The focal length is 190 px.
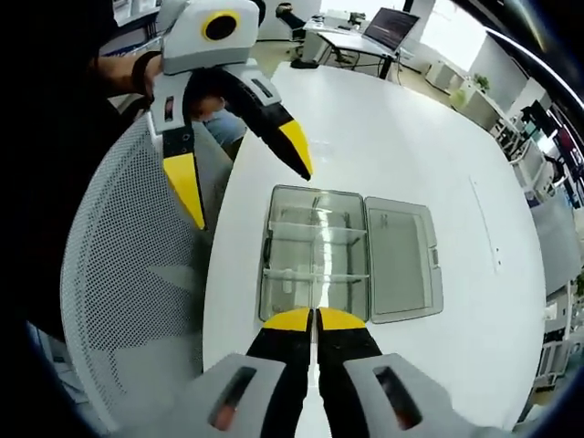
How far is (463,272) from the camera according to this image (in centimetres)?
26.8

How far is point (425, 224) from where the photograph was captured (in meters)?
0.258

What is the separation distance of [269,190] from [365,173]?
6.70 inches

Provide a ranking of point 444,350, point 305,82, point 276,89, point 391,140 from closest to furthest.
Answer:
point 276,89 → point 444,350 → point 391,140 → point 305,82

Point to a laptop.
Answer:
(391, 26)

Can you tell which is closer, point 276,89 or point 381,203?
point 276,89

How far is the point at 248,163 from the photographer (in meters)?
0.306

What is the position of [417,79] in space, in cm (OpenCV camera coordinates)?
(238.4, -309.8, 279.4)

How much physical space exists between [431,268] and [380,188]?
161 mm

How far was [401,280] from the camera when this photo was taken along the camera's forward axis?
0.217m

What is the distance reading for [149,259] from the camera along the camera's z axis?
0.173 meters

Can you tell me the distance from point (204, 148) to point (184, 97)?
17.1cm

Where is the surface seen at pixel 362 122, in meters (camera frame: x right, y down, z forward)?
(0.131, -0.236, 0.398)

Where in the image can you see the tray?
(301,255)

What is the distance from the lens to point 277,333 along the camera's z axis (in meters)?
0.078

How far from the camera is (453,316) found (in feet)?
0.761

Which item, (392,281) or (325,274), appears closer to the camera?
(392,281)

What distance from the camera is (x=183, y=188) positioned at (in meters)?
0.092

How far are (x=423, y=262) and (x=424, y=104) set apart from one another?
2.190ft
